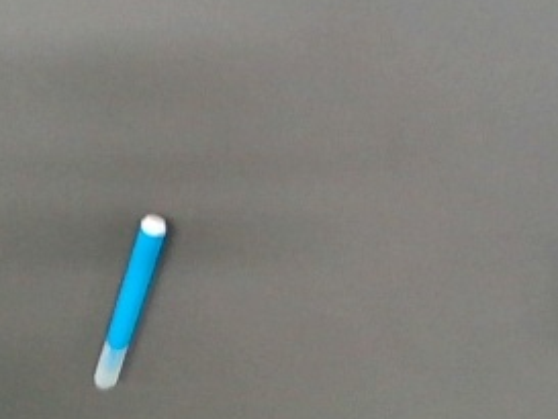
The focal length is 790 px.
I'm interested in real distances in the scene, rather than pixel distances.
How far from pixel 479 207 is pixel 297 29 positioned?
0.14 meters

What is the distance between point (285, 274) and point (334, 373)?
7.9 cm

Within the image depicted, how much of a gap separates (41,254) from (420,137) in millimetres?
245

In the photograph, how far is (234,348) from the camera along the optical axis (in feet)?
1.69

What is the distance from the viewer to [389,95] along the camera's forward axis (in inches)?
16.83

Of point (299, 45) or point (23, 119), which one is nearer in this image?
point (299, 45)

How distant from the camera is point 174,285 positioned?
49.8 centimetres

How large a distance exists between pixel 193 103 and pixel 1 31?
0.11 metres

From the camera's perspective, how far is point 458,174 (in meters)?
0.44

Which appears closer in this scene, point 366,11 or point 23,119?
point 366,11

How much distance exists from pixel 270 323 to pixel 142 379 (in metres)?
0.10

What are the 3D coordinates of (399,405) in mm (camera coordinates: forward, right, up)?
(519, 79, -129)

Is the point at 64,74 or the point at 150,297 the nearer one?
the point at 64,74

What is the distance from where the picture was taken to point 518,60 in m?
0.41

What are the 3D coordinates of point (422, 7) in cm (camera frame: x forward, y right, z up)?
(40.4, 7.3, 10.3)

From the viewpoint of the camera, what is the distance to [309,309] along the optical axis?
49.4 centimetres

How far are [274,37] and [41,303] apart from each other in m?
0.23

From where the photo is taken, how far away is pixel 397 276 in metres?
0.48

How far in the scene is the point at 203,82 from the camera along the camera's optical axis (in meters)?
0.44

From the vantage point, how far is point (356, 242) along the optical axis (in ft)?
1.54

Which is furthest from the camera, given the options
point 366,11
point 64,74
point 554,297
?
point 554,297

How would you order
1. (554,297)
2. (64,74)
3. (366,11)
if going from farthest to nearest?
(554,297) → (64,74) → (366,11)

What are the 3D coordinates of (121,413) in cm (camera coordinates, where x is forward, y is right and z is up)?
(54.9, -10.9, -14.2)
